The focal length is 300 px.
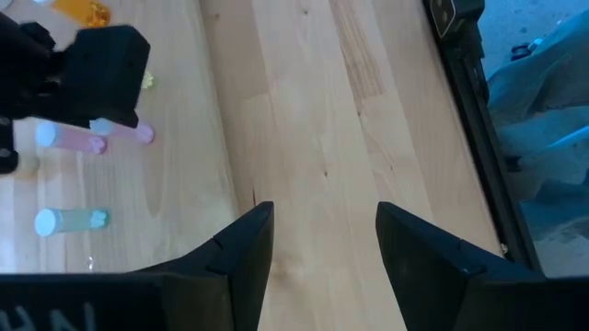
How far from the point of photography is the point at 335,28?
13.74 inches

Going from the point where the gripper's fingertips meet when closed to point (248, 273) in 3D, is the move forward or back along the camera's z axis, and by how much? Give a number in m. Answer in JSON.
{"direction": "back", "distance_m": 0.037}

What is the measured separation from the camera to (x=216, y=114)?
1.068 ft

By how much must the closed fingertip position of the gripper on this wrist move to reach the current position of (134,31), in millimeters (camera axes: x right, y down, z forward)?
(-117, -109, 84)

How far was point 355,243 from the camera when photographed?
1.019 ft

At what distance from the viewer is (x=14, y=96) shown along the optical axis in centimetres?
18.9

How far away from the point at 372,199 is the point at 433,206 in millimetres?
61

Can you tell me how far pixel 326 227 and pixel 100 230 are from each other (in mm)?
259

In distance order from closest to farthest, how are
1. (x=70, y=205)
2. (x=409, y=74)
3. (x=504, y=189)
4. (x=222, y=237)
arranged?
(x=222, y=237) → (x=504, y=189) → (x=409, y=74) → (x=70, y=205)

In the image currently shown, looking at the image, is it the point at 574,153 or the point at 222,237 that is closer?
the point at 222,237

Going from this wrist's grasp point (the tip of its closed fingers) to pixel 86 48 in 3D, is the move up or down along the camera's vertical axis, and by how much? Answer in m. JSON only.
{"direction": "up", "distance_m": 0.096}

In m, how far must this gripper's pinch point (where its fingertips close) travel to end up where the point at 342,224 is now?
0.215

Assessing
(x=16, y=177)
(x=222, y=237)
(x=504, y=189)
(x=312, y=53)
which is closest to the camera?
(x=222, y=237)

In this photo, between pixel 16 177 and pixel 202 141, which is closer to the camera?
pixel 202 141

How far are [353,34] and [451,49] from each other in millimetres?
106

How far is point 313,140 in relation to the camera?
0.337 meters

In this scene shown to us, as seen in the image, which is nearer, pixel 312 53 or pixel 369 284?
pixel 369 284

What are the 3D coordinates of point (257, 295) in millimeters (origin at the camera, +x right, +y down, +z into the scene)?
(-11, 36, 83)

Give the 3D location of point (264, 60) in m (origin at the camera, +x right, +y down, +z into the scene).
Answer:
(-0.040, -0.133, 0.366)

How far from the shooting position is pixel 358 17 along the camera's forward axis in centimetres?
34.4

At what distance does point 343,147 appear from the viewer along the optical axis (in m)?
0.327

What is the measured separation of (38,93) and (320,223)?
259 mm

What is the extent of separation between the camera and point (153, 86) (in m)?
0.349

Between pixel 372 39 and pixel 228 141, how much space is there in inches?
8.06

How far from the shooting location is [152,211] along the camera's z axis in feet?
1.072

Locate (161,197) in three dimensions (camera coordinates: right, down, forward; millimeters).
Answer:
(-149, 32, 326)

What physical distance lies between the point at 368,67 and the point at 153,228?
29.7cm
